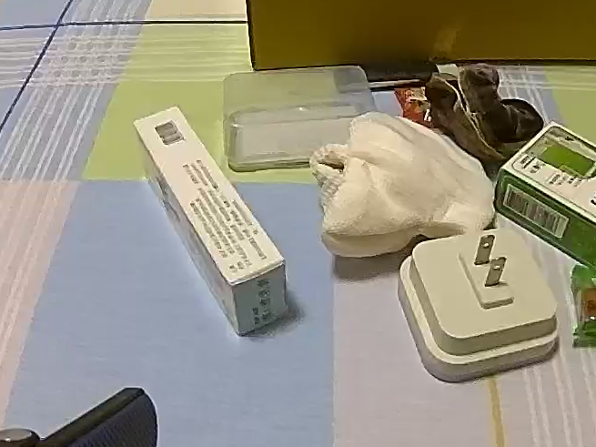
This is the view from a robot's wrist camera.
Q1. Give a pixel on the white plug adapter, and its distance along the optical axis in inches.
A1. <479, 304>, 11.3 in

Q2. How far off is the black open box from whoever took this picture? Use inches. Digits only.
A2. not in this picture

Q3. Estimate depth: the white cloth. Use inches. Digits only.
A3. 12.3

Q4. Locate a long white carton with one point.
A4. <210, 220>

